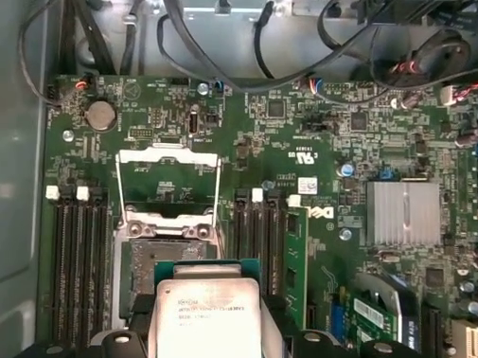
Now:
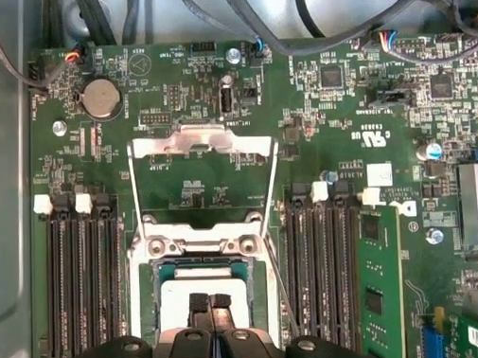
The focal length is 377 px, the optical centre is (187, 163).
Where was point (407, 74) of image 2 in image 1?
[334, 110]
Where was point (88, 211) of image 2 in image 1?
[86, 199]
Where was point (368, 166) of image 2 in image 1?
[299, 178]
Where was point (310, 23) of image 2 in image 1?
[264, 66]
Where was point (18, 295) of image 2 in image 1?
[30, 258]
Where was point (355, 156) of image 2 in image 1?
[290, 170]
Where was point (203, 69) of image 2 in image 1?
[179, 97]
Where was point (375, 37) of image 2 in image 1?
[307, 82]
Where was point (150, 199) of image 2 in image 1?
[133, 193]
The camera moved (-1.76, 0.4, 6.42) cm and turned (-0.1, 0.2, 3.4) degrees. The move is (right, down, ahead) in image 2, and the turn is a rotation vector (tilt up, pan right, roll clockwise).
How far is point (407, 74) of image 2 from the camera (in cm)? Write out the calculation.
Match in image 1: (334, 110)
Lens distortion: small
Corrected for the turn = (334, 110) rotated by (0.1, -0.2, -3.4) degrees = (329, 101)
Parallax in x = 329 − 407 = -78 px
Pixels from centre = 329 − 187 = 142 px
Depth = (focal length × move right − pixels from centre × move ahead) ÷ parallax = (377 × (-1.76) − 142 × 6.42) ÷ (-78) = (-663.52 − 911.64) ÷ (-78) = -1575.16 ÷ (-78) = 20.2 cm
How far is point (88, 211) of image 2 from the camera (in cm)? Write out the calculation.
Match in image 1: (86, 199)
Lens distortion: small
Corrected for the turn = (86, 199) rotated by (0.1, -0.2, -3.4) degrees = (87, 204)
Parallax in y = 204 − 211 = -7 px, too small to triangulate
Estimated depth ≈ 18.3 cm
